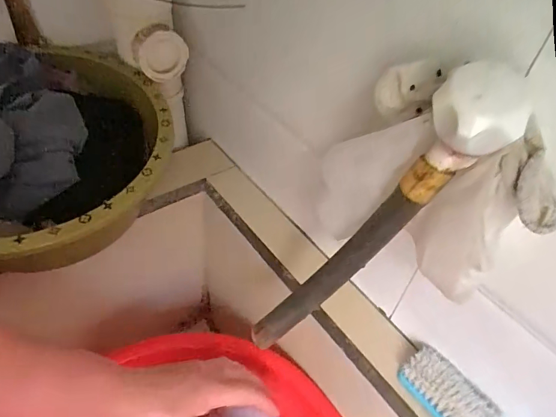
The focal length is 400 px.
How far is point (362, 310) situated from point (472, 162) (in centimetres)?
23.9

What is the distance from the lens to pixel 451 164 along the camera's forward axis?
0.236m

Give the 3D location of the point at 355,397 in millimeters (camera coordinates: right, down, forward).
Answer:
(92, 223, 475)

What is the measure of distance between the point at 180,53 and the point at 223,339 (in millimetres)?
351

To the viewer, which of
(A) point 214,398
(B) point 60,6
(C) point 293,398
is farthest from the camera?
(B) point 60,6

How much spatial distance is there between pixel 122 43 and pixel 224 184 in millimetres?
267

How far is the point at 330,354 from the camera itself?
489 mm

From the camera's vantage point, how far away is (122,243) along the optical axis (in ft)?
1.726

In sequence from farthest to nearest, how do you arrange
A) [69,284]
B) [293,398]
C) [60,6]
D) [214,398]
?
[60,6] → [69,284] → [293,398] → [214,398]

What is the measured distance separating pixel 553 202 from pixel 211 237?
0.415 meters

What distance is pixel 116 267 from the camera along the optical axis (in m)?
0.533

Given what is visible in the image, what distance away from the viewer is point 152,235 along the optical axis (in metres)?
0.540

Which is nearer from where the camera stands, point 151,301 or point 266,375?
point 266,375

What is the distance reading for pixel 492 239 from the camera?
26.0 cm

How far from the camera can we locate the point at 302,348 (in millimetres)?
504

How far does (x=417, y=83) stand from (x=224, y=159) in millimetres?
378

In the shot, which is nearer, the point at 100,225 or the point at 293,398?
the point at 100,225

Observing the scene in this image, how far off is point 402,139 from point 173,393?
0.288m

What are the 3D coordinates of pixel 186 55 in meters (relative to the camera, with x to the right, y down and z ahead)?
(-0.112, -0.187, 0.494)

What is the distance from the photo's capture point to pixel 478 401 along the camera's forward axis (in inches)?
13.84

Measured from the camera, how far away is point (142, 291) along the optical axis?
0.562m

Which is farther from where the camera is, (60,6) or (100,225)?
(60,6)

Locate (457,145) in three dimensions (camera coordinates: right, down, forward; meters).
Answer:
(0.090, -0.032, 0.203)
